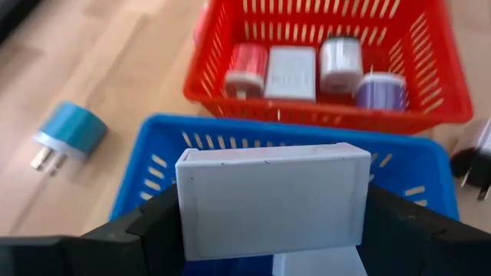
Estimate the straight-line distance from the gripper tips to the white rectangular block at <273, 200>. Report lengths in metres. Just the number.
0.032
